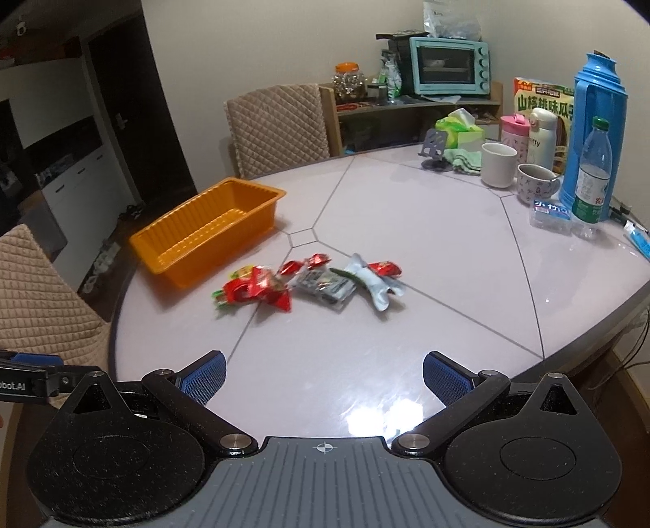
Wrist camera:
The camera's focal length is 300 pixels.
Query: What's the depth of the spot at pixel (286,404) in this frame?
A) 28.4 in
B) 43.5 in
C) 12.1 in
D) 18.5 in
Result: C
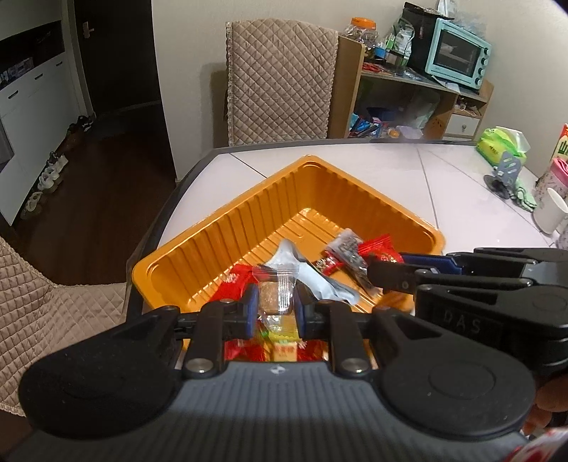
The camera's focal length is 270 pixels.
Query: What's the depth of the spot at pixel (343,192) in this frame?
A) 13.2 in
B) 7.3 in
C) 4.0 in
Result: A
